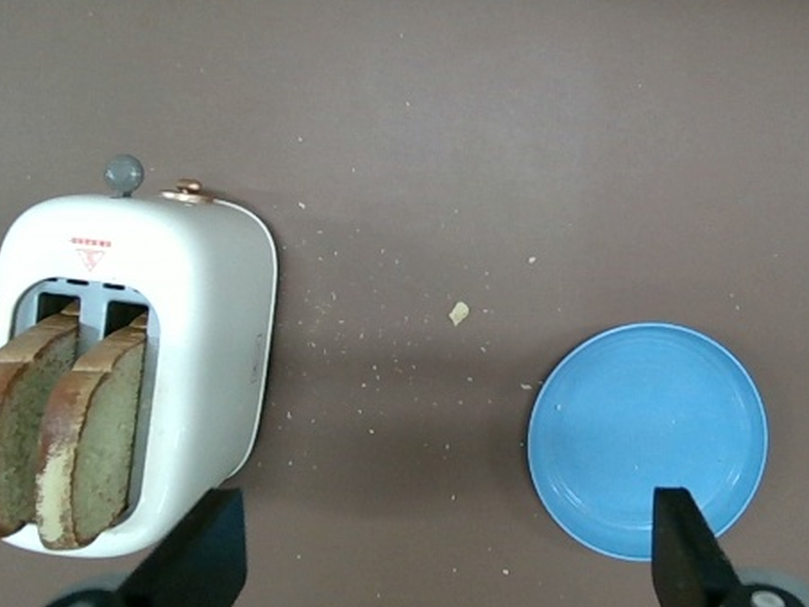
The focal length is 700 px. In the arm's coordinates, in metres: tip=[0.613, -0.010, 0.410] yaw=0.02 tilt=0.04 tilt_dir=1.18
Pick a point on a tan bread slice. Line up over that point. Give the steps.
Tan bread slice: pixel (92, 407)
Where the gripper would land: (476, 287)
Gap right in the image: about -0.197 m
Gap up in the image: about -0.030 m
Image right, in the arm's axes = (cos(yaw), sin(yaw)) = (cos(0.02), sin(0.02)) = (1.000, 0.020)
Image up, in the arm's axes = (-sin(yaw), cos(yaw)) = (-0.020, 1.000)
Move = gap right * image right + gap up * image up = -0.197 * (1.000, 0.020) + (-0.030) * (-0.020, 1.000) = (-0.196, -0.034) m
New position = tip + move = (0.613, -0.010) + (-0.196, -0.034) = (0.417, -0.044) m
Length of the move = sqrt((-0.196)^2 + (-0.034)^2) = 0.199 m
Lined up before the move (within 0.02 m)? 0.199 >= 0.02, so no
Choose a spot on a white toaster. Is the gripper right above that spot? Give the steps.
White toaster: pixel (179, 255)
Where the gripper would land: (476, 287)
Gap right in the image: about -0.175 m
Gap up in the image: about 0.044 m
Image right, in the arm's axes = (cos(yaw), sin(yaw)) = (cos(0.02), sin(0.02)) = (1.000, 0.020)
Image up, in the arm's axes = (-sin(yaw), cos(yaw)) = (-0.020, 1.000)
Move = gap right * image right + gap up * image up = -0.175 * (1.000, 0.020) + 0.044 * (-0.020, 1.000) = (-0.176, 0.040) m
New position = tip + move = (0.613, -0.010) + (-0.176, 0.040) = (0.437, 0.030) m
Length of the move = sqrt((-0.176)^2 + 0.040^2) = 0.180 m
Lined up (within 0.02 m)? 0.180 >= 0.02, so no
